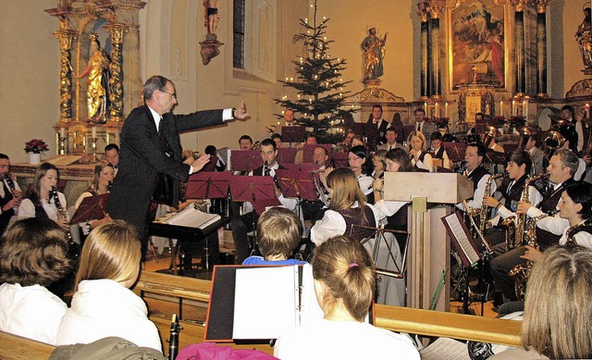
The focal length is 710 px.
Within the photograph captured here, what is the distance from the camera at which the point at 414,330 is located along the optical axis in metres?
2.93

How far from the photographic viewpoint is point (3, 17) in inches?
460

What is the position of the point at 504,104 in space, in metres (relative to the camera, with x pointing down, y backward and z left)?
(-1.91, -17.98, -5.26)

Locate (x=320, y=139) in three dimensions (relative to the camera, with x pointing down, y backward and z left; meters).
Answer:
(-0.90, -15.84, -0.54)

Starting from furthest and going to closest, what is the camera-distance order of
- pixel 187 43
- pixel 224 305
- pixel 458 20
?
pixel 458 20 → pixel 187 43 → pixel 224 305

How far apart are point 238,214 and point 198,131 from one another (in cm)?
543

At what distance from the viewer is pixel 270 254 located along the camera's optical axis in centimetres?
389

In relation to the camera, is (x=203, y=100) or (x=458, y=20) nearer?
(x=203, y=100)

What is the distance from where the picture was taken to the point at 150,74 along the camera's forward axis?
41.2ft

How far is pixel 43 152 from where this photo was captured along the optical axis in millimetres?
12172

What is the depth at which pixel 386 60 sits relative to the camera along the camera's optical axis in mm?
19781

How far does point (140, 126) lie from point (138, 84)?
7.89 meters

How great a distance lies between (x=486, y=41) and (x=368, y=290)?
675 inches

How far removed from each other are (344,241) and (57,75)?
1113 cm

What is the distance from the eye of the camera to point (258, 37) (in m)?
17.1

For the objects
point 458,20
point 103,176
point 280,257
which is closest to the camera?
point 280,257

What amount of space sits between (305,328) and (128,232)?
916 millimetres

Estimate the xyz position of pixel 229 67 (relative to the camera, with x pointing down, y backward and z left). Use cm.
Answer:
(-244, -1539, 143)

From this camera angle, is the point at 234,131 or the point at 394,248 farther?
the point at 234,131

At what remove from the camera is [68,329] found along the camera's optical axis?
2.79m

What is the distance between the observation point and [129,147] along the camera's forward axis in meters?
4.73

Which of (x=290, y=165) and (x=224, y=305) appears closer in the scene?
(x=224, y=305)

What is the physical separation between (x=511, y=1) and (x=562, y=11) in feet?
4.48
